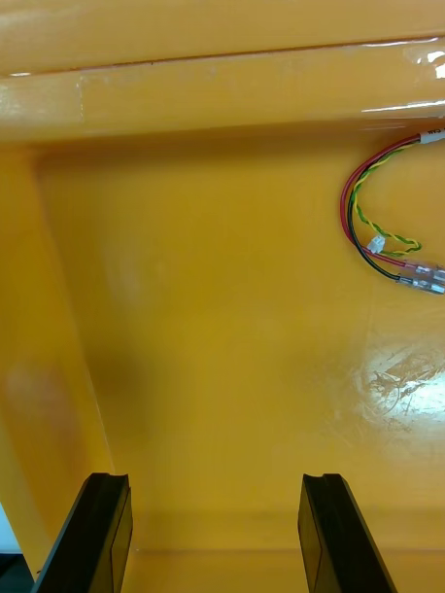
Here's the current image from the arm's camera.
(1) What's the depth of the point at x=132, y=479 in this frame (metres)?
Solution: 0.239 metres or so.
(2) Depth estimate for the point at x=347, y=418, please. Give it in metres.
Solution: About 0.214 metres.
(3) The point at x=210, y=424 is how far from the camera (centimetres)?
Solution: Somewhere near 21.9 centimetres.
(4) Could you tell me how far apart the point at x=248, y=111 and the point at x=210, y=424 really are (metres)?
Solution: Approximately 0.172 metres.
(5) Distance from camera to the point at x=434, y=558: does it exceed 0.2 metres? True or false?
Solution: true
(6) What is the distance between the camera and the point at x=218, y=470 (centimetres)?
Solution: I'd estimate 23.4 centimetres.
